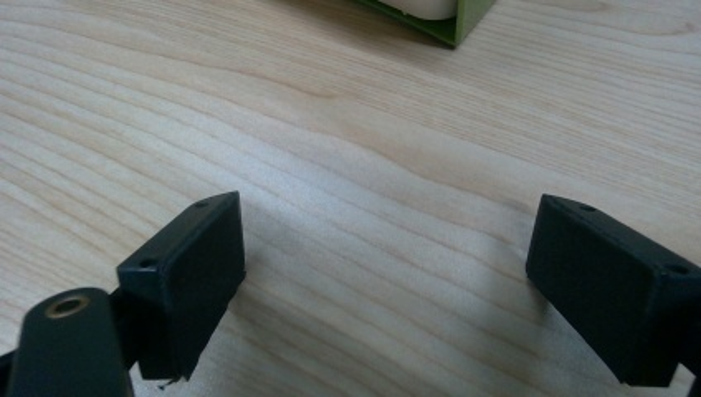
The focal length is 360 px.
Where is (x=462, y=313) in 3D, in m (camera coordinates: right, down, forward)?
(0.030, 0.031, 0.095)

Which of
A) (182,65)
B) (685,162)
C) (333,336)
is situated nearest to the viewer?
(333,336)

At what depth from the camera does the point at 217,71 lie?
5.40 inches

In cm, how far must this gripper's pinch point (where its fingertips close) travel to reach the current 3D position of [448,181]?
2.6

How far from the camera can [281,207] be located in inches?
4.33

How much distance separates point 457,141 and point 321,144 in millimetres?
46

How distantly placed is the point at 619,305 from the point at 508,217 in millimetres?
45

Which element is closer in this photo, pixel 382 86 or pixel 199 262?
pixel 199 262

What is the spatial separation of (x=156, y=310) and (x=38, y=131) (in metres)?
0.107

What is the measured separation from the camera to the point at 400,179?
11.4 cm

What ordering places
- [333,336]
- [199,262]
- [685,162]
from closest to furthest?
[199,262], [333,336], [685,162]

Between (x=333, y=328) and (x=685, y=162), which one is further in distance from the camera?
(x=685, y=162)

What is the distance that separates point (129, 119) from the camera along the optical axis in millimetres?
126

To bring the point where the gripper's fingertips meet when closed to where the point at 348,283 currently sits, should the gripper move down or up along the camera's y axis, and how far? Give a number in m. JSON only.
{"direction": "down", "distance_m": 0.017}

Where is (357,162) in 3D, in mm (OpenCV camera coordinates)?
(3, -11, 117)

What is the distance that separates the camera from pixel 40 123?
0.125 metres

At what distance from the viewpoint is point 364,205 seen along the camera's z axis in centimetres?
11.0

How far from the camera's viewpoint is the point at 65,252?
0.339 ft

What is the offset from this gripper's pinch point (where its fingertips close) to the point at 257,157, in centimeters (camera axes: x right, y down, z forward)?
(-3.9, -2.0, 0.6)

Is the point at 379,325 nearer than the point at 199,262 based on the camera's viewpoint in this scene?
No

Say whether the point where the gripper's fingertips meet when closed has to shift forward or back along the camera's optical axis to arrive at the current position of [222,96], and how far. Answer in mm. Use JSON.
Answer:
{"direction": "forward", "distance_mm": 19}

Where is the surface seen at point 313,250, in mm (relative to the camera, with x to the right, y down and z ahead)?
(-11, 15, 104)

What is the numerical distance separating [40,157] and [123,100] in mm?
32

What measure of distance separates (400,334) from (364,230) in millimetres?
30

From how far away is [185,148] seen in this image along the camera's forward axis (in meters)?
0.120

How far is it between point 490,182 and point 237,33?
116 mm

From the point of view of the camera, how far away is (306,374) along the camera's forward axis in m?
0.089
